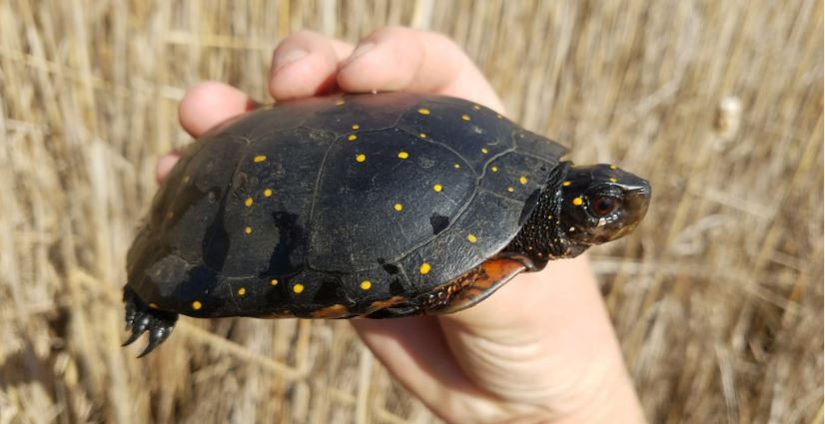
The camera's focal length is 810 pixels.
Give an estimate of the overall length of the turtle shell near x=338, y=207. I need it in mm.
107 millimetres
